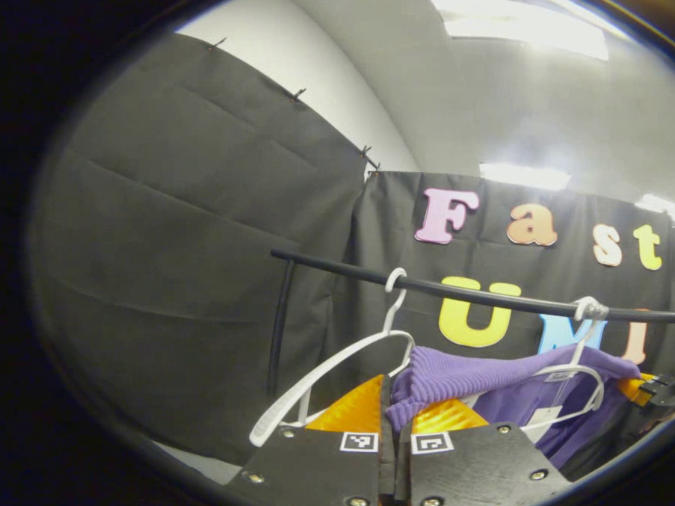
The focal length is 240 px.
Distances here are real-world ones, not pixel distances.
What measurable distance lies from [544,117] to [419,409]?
106.58 inches

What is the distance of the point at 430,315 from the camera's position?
2.811 ft

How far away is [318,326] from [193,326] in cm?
52.2

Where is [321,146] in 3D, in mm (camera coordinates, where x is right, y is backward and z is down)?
(-105, -1076, -593)

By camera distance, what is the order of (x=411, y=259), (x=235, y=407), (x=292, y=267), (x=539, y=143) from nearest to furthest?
(x=292, y=267), (x=235, y=407), (x=411, y=259), (x=539, y=143)

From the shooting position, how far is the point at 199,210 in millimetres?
659

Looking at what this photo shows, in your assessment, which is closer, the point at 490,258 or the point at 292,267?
the point at 292,267

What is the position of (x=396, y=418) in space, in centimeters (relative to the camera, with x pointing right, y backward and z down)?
(2.1, -7.8, 8.3)

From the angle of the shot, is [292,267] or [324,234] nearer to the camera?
[292,267]

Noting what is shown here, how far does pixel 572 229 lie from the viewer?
66.9 cm

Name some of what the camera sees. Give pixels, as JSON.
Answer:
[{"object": "purple sweater", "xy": [463, 378]}]

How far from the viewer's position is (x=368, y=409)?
89mm

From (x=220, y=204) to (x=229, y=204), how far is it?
0.107ft

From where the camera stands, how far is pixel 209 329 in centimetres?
66.7

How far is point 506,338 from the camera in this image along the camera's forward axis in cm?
68.2

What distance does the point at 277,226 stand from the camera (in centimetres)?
89.9

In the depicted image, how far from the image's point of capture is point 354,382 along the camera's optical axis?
33.28 inches

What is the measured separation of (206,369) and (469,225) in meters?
1.238
